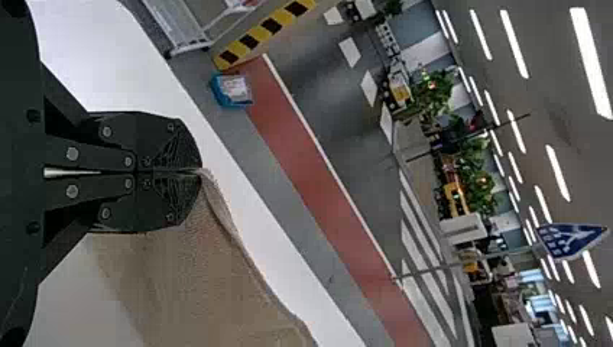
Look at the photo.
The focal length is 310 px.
The spot at pixel (399, 45) vs the spot at pixel (291, 136): how much deeper into the scene is the first? -> about 9.02m
Could you estimate how far the spot at pixel (175, 20) is from the camera? -> about 1.86m
Compute the norm of the vector from the spot at pixel (198, 49) to the spot at pixel (255, 142). -> about 0.71m
How far is the spot at pixel (315, 305) to the spot at pixel (291, 136)? -> about 2.21m
Depth reading at the spot at pixel (198, 49)? -> about 2.07m
Is the spot at pixel (255, 142) more remote from the camera than the spot at pixel (587, 240)? Yes or no? -> no
distance the spot at pixel (587, 240) and the spot at pixel (399, 45) -> about 10.73m
What is the distance between the camera and the spot at pixel (315, 305)? -> about 0.67m
